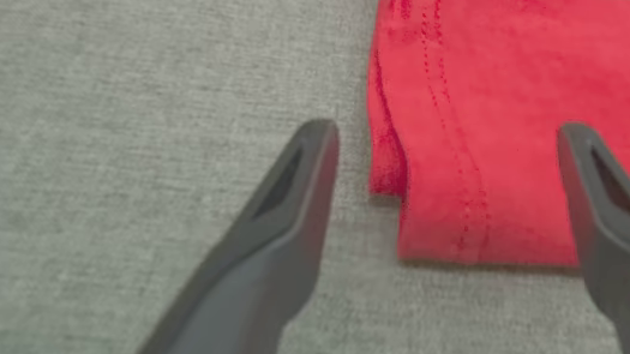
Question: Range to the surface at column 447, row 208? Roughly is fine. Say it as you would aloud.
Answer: Twelve centimetres.

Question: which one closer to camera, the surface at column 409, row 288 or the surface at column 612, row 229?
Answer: The surface at column 612, row 229.

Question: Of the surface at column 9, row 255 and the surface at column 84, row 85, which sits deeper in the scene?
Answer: The surface at column 84, row 85.

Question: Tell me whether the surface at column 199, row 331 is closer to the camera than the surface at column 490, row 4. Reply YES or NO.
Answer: YES.

